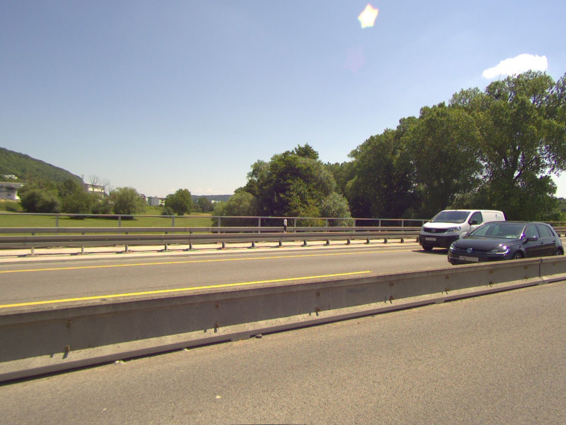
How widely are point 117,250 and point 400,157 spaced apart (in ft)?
247

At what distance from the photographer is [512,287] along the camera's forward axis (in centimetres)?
755

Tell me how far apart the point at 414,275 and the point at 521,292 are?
2878 mm

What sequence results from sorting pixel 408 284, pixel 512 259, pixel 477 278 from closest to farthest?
pixel 408 284 → pixel 477 278 → pixel 512 259

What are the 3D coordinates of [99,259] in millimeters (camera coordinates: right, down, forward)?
(-5356, 1321, 9987)

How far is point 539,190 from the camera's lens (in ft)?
153

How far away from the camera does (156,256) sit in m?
10.8

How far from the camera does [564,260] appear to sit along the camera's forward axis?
31.0ft

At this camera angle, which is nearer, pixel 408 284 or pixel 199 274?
pixel 408 284

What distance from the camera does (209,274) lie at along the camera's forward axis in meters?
8.07

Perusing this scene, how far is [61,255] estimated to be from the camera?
9.96 metres

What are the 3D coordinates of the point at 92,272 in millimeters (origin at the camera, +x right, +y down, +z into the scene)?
(-4409, 1337, 7880)

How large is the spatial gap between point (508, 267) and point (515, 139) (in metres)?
53.2

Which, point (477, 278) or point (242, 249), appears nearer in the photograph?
point (477, 278)

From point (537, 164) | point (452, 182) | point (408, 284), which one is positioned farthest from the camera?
point (452, 182)

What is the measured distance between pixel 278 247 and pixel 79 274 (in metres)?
7.84

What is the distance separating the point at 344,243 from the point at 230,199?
47767mm

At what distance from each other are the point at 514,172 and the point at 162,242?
57667mm

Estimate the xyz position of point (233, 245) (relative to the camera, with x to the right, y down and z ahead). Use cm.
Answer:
(-194, 127, 1358)

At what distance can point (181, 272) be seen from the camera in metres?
8.27

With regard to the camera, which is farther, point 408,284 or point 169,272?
point 169,272

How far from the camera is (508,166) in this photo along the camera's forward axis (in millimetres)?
50185

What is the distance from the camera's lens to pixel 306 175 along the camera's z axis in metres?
66.2
